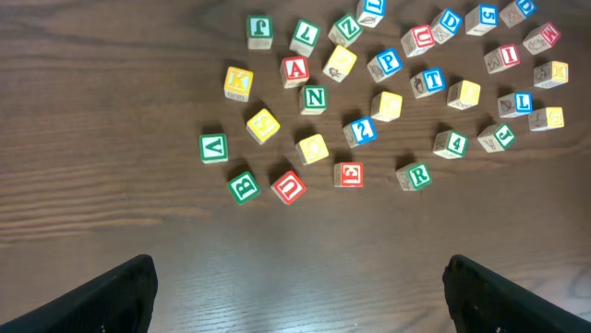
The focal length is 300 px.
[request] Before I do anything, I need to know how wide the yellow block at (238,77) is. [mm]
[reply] 30
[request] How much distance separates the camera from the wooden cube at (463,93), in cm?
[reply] 42.0
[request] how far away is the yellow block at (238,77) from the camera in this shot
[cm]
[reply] 36.0
